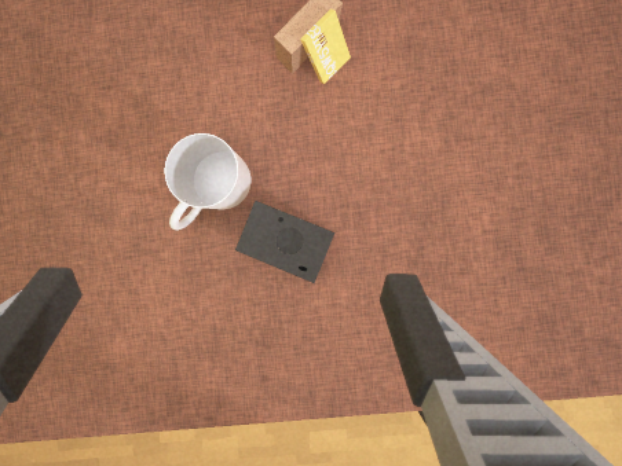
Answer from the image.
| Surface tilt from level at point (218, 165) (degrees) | 0 |
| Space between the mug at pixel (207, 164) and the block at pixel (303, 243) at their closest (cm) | 2 |
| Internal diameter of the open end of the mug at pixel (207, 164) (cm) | 8 |
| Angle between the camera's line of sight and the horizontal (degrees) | 87 |
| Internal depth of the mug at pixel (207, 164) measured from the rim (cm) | 10 |
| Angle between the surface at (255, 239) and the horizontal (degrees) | 0 |
